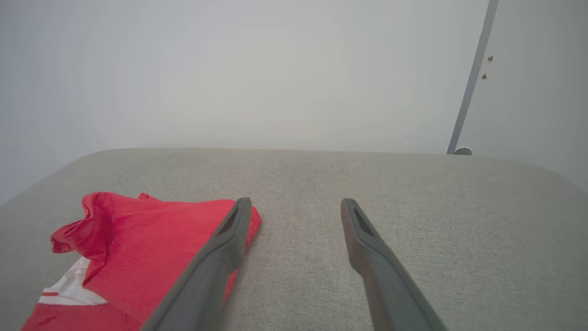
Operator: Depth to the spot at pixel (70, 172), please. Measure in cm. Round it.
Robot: About 52 centimeters from the camera.
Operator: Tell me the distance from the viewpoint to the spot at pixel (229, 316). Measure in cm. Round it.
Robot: 20 centimeters from the camera.
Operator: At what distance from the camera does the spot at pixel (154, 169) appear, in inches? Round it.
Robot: About 18 inches from the camera.
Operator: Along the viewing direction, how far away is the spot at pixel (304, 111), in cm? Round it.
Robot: Maybe 60 centimeters.
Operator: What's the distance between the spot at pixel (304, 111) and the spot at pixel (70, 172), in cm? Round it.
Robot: Looks like 59 centimeters.
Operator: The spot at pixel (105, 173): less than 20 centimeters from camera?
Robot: No
